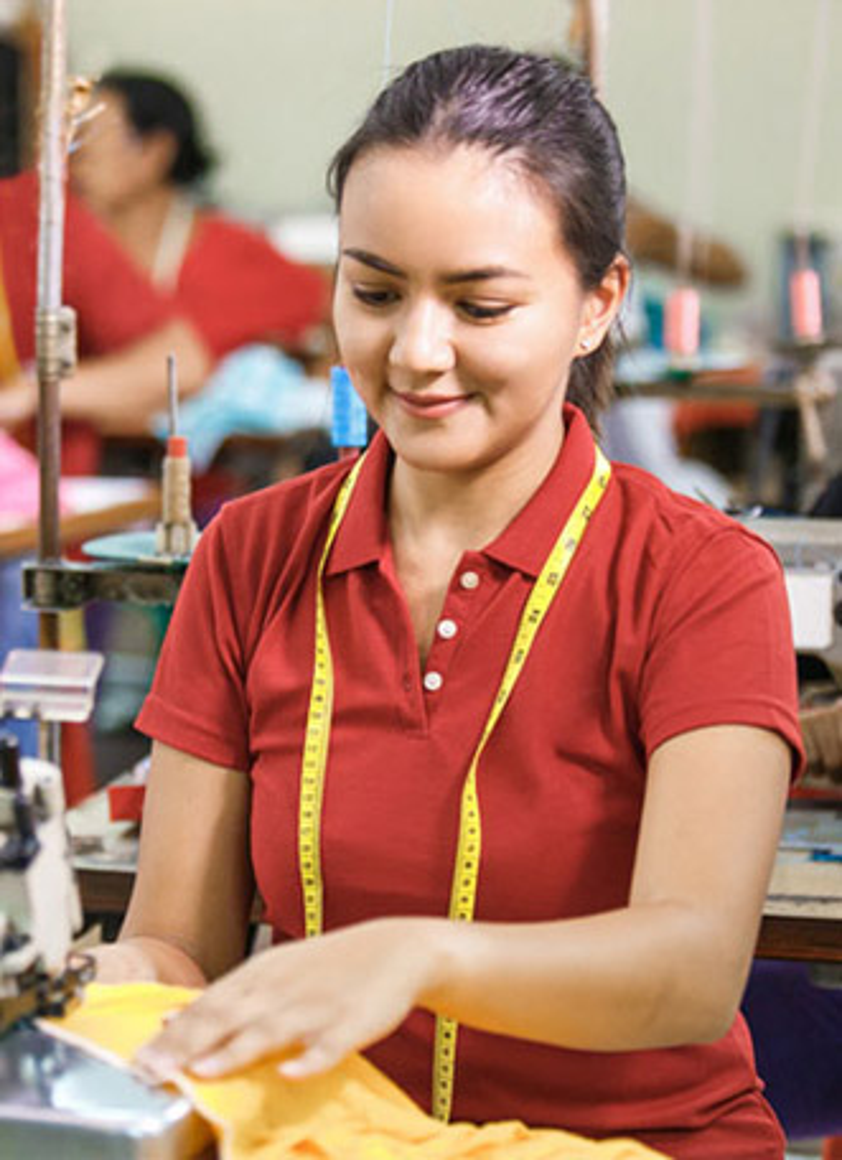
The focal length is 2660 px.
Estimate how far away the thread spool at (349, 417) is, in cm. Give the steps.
Opposite edges: (342, 367), (342, 457)
Actual size ≈ 6.7 cm
Size in the image = 457 − 367 = 90 px
Distance = focal length × actual size / size in the image = 2660 × 6.7 / 90 = 198.0 cm
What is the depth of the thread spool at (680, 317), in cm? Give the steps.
Opposite edges: (682, 285), (682, 359)
Actual size ≈ 10.8 cm
Size in the image = 359 − 285 = 74 px
Distance = focal length × actual size / size in the image = 2660 × 10.8 / 74 = 388.2 cm
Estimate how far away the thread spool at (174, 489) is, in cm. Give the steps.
Opposite edges: (181, 436), (176, 558)
Actual size ≈ 9.5 cm
Size in the image = √((181 − 176)² + (558 − 436)²) = 122 px
Distance = focal length × actual size / size in the image = 2660 × 9.5 / 122 = 207.1 cm
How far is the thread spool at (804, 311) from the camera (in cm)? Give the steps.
Opposite edges: (803, 267), (808, 345)
Actual size ≈ 11.3 cm
Size in the image = √((808 − 803)² + (345 − 267)²) = 78 px
Distance = focal length × actual size / size in the image = 2660 × 11.3 / 78 = 385.4 cm
